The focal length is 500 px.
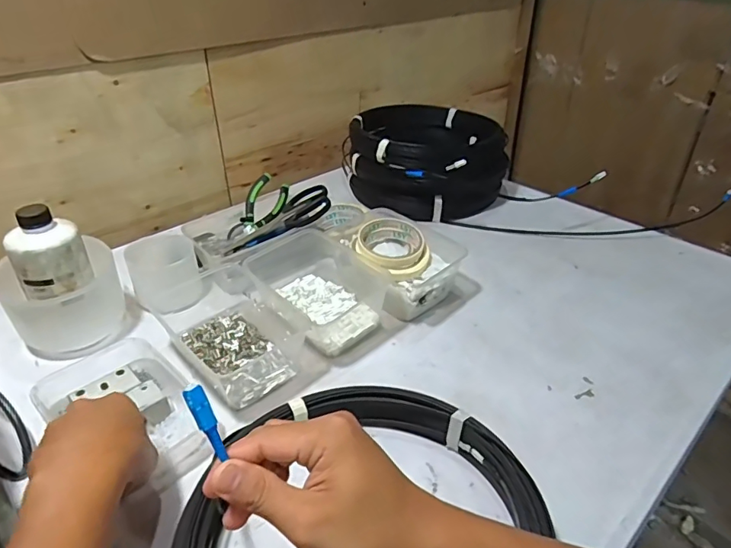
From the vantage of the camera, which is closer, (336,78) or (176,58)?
(176,58)

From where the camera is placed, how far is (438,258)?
676 millimetres

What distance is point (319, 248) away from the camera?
74.6 cm

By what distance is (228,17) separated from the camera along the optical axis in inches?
33.95

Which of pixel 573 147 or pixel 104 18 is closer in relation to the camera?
pixel 104 18

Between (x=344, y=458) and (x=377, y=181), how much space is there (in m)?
0.623

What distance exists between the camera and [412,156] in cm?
79.5

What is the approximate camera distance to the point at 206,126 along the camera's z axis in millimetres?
936

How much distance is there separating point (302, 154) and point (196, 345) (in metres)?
0.629

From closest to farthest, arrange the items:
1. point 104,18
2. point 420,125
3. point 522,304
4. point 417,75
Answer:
point 522,304 < point 104,18 < point 420,125 < point 417,75

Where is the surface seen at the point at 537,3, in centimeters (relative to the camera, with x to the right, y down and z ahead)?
(47.4, -74.7, 137.1)

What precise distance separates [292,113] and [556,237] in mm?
597

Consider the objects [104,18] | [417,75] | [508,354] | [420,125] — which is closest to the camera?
[508,354]

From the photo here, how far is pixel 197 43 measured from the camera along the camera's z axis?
851 millimetres

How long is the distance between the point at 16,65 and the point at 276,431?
2.321ft

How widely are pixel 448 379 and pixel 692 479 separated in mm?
1006

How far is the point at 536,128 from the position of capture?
151.1cm

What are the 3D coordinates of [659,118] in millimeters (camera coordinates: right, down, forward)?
(732, -386, 1235)

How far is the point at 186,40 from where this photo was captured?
0.835 metres

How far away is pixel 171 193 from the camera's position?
0.940 meters

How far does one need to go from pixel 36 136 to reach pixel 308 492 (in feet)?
2.430

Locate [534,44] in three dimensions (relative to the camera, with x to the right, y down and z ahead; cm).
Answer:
(48.2, -65.3, 141.5)

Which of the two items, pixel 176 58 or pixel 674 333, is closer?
pixel 674 333
